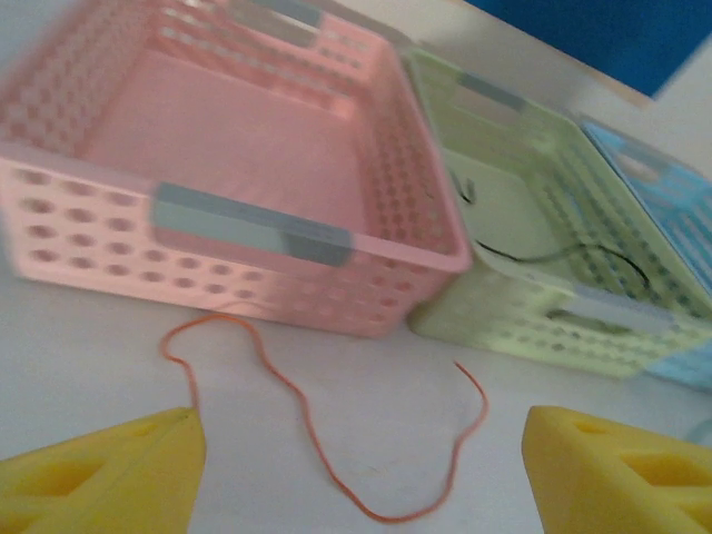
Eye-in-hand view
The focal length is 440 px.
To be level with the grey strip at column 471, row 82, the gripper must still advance 40.4 centimetres.
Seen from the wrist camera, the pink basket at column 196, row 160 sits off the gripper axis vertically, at 0.7 centimetres up.
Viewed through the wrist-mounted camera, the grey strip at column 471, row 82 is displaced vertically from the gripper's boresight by 4.9 centimetres up.
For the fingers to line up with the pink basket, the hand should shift 11.5 centimetres to the left.
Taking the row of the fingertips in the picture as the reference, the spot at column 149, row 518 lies below it.
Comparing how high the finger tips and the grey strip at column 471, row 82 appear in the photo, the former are lower.
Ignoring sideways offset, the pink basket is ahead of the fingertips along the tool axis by 23.5 centimetres.
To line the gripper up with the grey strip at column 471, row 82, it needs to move 11.0 centimetres to the right.
